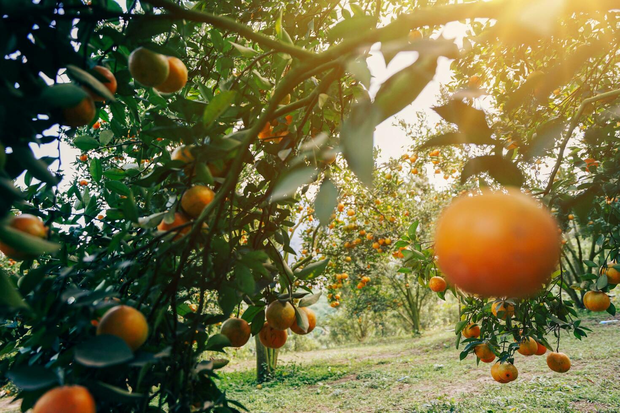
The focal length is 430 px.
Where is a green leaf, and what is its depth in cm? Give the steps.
Pixel: (360, 140)
Edges: (359, 179), (362, 101)
Size in pixels = √((362 - 359)² + (179 - 101)²) = 78 px
Real size ≈ 7.8 cm
Distance = focal length · real size / size in pixels = 430 · 7.8 / 78 = 43.0 cm
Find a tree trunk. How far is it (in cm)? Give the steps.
Pixel: (265, 361)
Edges: (257, 334), (266, 380)
Size in pixels = √((266 - 257)² + (380 - 334)²) = 47 px
Real size ≈ 31.3 cm
Distance = focal length · real size / size in pixels = 430 · 31.3 / 47 = 286.4 cm
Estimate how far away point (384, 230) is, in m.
2.610
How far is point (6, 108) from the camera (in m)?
0.436
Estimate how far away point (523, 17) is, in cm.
45.5
